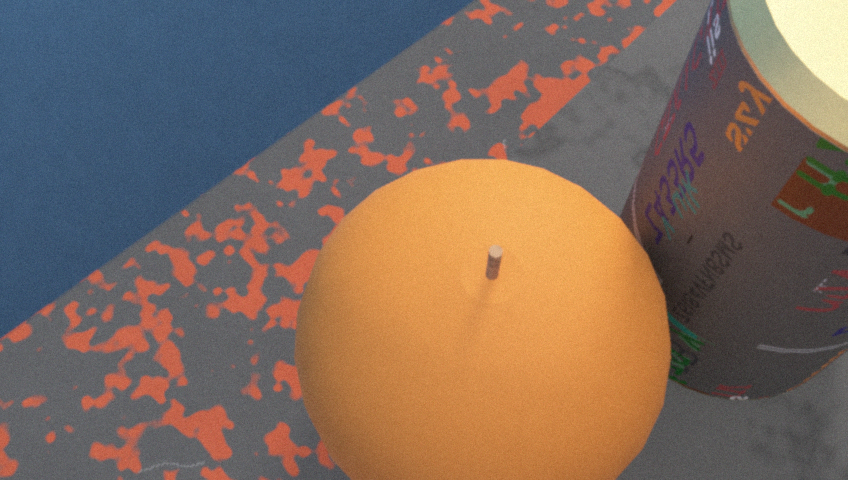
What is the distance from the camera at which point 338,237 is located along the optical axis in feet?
0.631

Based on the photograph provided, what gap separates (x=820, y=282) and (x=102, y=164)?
0.670 m

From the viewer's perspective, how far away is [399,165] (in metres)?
0.273

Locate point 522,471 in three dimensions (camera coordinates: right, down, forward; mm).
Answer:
(18, 43, 171)

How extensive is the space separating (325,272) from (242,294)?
0.243 feet

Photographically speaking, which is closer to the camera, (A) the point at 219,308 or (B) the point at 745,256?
(B) the point at 745,256

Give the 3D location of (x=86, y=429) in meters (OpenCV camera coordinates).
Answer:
(-0.088, 0.049, 0.238)

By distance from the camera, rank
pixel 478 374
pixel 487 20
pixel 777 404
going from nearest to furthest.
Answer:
pixel 478 374 → pixel 777 404 → pixel 487 20

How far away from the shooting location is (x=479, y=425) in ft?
0.548

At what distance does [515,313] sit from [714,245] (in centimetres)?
4.3

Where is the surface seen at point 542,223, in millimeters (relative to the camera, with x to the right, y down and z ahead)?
(23, -3, 179)

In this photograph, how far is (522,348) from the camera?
16.8 centimetres

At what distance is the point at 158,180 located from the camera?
814mm

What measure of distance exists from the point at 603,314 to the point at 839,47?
63 mm

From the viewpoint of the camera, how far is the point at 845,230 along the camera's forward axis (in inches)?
5.99

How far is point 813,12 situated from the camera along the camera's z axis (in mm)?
142

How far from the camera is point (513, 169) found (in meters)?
0.193

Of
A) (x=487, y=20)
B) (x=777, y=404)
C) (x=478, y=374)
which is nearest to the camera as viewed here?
(x=478, y=374)

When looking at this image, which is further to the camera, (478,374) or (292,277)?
(292,277)

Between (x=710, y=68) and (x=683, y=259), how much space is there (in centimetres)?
4.9

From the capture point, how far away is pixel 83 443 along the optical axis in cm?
23.6

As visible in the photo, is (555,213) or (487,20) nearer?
(555,213)

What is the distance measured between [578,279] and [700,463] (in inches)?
3.43
